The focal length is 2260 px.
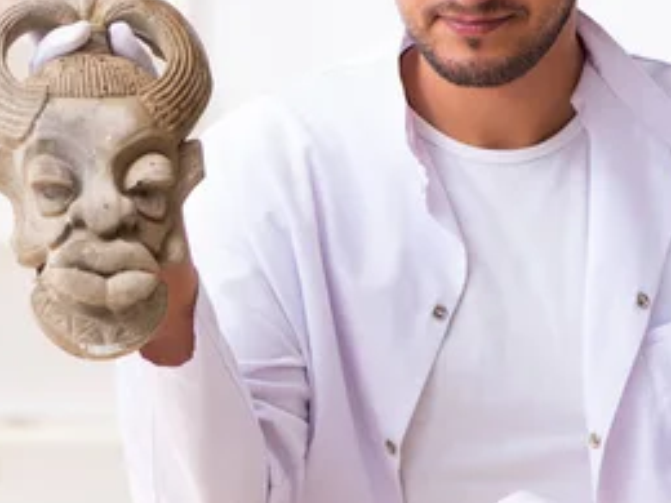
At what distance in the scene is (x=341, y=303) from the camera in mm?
2118

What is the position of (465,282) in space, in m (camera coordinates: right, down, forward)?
(0.12, 0.03, 2.12)

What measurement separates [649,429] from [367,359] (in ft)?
0.87

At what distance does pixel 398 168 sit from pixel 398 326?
158mm

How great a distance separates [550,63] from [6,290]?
237 centimetres

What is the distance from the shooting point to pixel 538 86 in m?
2.18

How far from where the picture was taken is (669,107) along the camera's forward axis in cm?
219

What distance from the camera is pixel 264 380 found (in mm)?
2042

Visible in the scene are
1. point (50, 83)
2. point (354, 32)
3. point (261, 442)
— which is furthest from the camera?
point (354, 32)

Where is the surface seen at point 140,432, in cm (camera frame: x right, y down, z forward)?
(-16, 15, 181)

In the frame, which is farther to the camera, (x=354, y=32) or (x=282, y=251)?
(x=354, y=32)

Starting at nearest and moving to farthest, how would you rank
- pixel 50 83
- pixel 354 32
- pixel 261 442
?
pixel 50 83
pixel 261 442
pixel 354 32

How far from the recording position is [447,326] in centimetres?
211

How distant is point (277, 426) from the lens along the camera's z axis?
2018mm

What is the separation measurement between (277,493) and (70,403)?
2.54 meters

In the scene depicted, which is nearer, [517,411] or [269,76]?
[517,411]

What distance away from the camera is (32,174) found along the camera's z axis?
5.12ft

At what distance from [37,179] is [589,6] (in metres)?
2.92

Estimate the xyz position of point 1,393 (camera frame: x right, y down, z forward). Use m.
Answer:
(-0.65, 0.28, 4.39)

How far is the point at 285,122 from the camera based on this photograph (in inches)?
86.4

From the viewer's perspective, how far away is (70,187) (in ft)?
5.15

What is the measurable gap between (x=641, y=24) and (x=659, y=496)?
2.39 m

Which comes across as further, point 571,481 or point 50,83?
point 571,481
